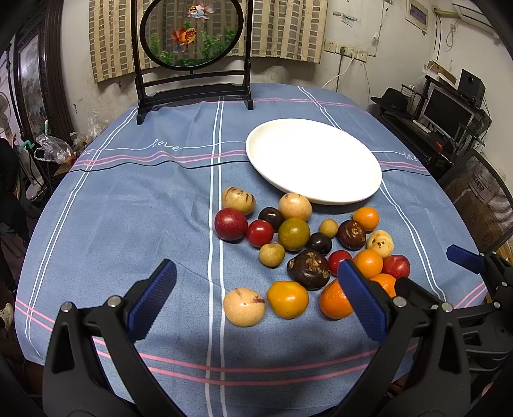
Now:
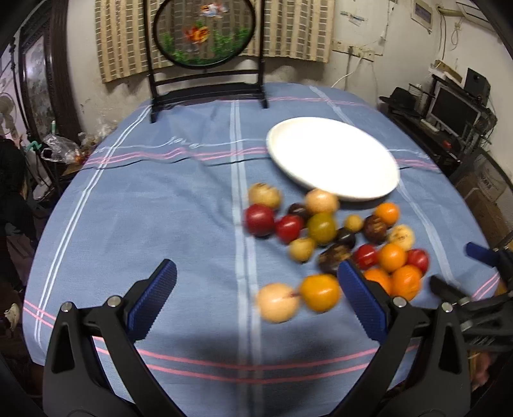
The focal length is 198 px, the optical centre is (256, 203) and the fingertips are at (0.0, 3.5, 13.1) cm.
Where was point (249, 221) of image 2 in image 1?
[220, 226]
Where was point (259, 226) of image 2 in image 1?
[229, 230]
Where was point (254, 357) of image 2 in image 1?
[222, 359]
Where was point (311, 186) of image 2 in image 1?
[287, 190]
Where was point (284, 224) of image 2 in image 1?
[255, 229]
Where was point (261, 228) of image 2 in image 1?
[231, 232]
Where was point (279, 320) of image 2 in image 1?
[245, 325]
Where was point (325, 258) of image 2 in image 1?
[294, 264]
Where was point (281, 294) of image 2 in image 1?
[248, 299]
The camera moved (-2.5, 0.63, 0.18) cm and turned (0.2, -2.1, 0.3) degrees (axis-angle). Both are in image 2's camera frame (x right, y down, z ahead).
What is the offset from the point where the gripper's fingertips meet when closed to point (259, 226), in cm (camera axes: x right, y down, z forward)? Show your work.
Match in image 1: (229, 230)
Lens distortion: small
Corrected for the turn = (229, 230) rotated by (-0.2, 2.1, -0.3) degrees = (236, 231)
Parallax in x = 236 - 259 = -23 px
Pixels from centre = 236 - 256 = -20 px
Depth = (focal length * move right - pixels from centre * move ahead) / parallax = (198 * (-2.5) - (-20) * 0.18) / (-23) = (-495 - (-3.6)) / (-23) = -491.4 / (-23) = 21.4 cm
Right of the camera = (x - centre x) * depth / focal length = (259 - 256) * 21.4 / 198 = 0.3 cm
Down from the camera = (y - centre y) * depth / focal length = (226 - 203) * 21.4 / 198 = 2.5 cm
Offset = (right, down, depth) - fingertips = (0.3, 2.5, 21.4) - (0.0, 3.5, 13.1) = (0.3, -1.0, 8.3) cm
If I closed now, would that point be between the fingertips? no
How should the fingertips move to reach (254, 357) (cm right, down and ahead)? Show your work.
Match in image 1: (222, 359)
Lens distortion: too large to triangulate
Depth by eye: about 13.8 cm
Right of the camera: about -0.2 cm
Down from the camera: about 13.9 cm
Offset = (right, down, depth) - fingertips = (-0.2, 13.9, 13.8) - (0.0, 3.5, 13.1) = (-0.2, 10.4, 0.7) cm
If I closed now, would that point be between the fingertips? no
